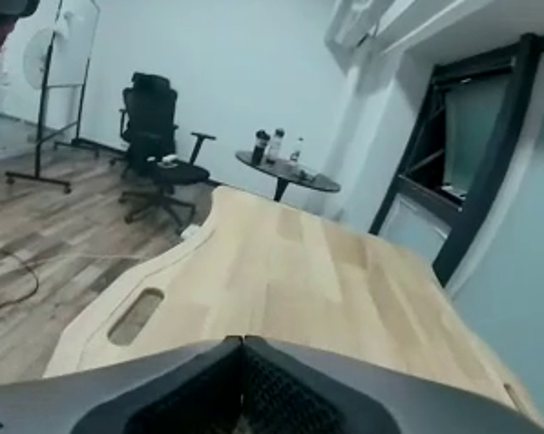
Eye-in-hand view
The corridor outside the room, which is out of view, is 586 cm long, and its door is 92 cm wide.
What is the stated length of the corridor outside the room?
586 cm

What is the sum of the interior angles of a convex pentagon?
The interior angles of a convex pentagon sum to 540 degrees.

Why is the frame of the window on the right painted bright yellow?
The window frame is not bright yellow; it is dark, close to black.

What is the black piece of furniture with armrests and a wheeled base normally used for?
Sitting at a desk

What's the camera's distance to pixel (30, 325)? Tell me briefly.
Roughly 0.88 m.

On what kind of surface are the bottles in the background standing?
A small, dark round table

